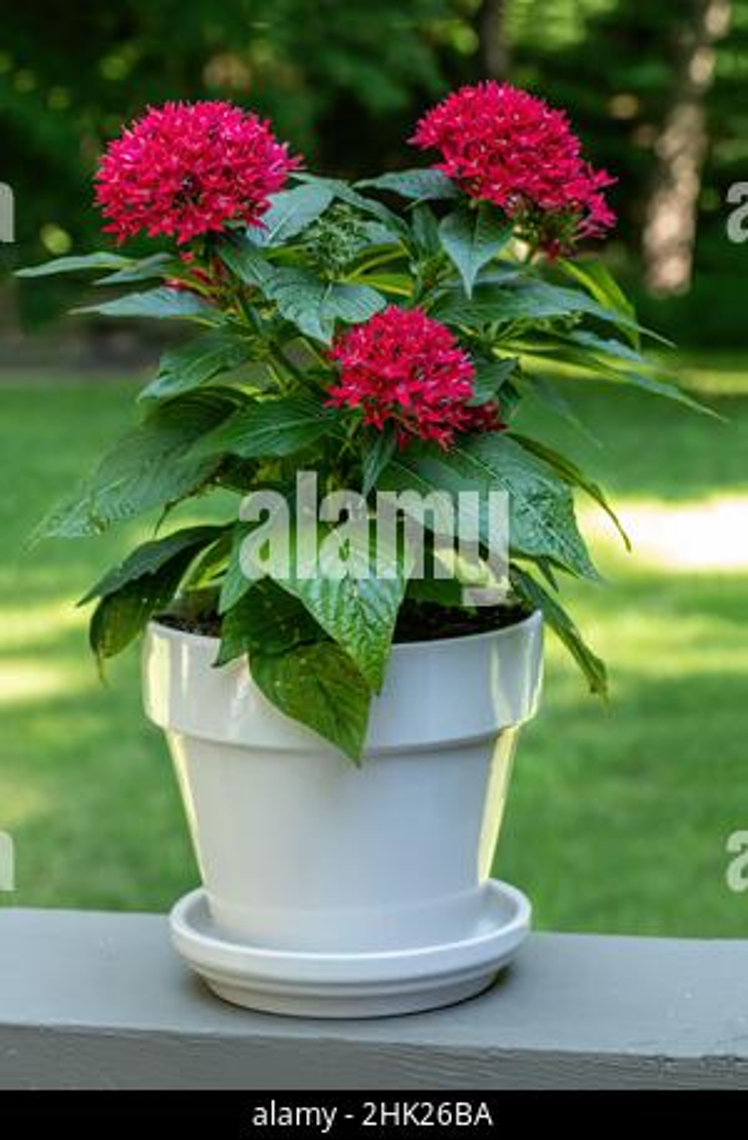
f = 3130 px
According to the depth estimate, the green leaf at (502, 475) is 4.3 feet from the camera.
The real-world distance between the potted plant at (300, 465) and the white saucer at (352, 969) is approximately 0.7 feet.
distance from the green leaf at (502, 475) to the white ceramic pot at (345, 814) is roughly 0.5 feet
